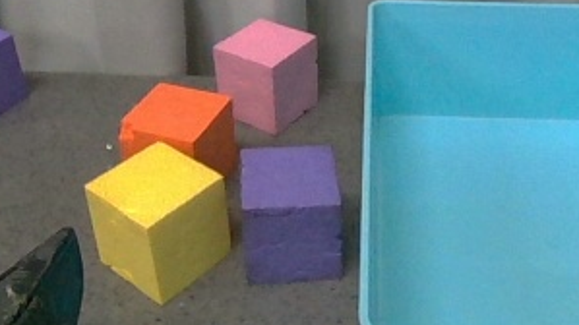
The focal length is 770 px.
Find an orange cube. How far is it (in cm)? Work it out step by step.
Pixel: (184, 117)
Endpoints: (124, 116), (233, 135)
Apparent size = √((233 - 124)² + (135 - 116)²) = 111 px
Physical size ≈ 7.6 cm
Distance = focal length · physical size / apparent size = 770 · 7.6 / 111 = 52.7 cm
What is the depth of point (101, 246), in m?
0.481
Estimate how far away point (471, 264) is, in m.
0.485
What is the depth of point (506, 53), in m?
0.603
